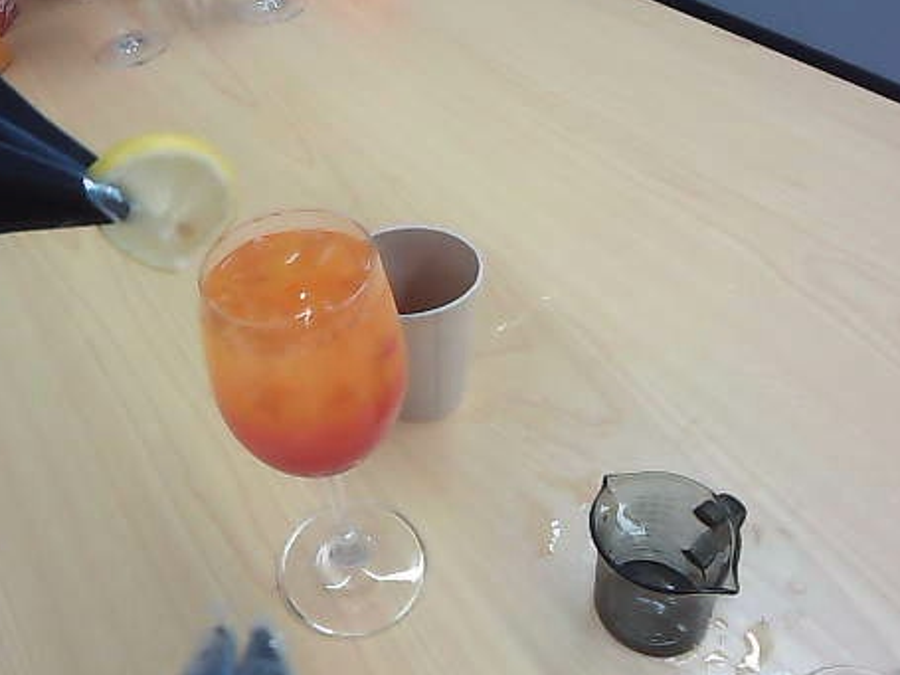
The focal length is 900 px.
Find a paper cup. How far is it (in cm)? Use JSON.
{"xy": [432, 266], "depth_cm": 50.3}
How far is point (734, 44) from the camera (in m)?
0.77
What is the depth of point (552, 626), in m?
0.41
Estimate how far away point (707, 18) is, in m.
2.19
